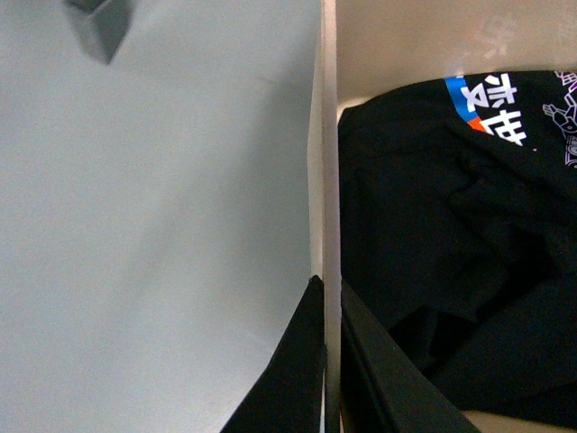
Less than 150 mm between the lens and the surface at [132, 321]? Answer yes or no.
no
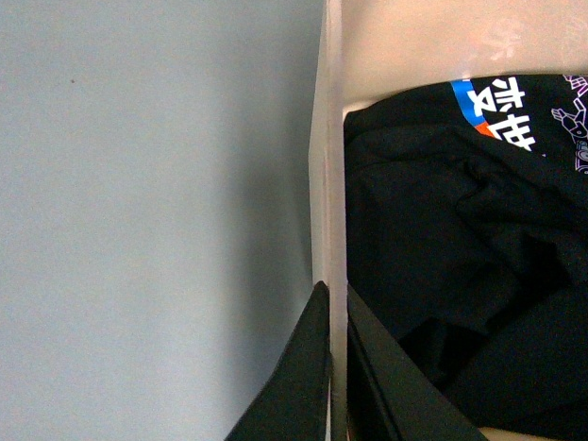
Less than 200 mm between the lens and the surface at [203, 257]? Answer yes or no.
no
